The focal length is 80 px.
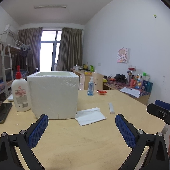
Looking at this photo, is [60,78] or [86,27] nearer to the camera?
[60,78]

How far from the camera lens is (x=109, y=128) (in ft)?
0.815

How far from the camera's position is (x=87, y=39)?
3044 millimetres

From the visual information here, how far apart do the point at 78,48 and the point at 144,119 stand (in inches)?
150.31

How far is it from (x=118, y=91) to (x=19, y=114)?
2.584 feet

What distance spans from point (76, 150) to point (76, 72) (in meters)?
2.461

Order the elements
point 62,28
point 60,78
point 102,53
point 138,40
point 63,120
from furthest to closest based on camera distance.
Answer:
1. point 62,28
2. point 102,53
3. point 138,40
4. point 63,120
5. point 60,78

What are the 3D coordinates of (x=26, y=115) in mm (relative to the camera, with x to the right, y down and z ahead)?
(-242, 121, 250)

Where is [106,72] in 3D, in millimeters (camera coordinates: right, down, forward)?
(543, -309, 1950)

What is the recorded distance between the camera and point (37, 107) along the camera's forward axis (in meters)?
0.234

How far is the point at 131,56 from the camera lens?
1213mm

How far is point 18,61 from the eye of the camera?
8.697 ft

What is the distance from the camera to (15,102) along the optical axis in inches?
9.43

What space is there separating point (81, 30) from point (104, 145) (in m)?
4.331

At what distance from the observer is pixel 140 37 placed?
0.936m

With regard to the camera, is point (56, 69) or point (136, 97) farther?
point (56, 69)

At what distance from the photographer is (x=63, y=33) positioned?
3.132 meters
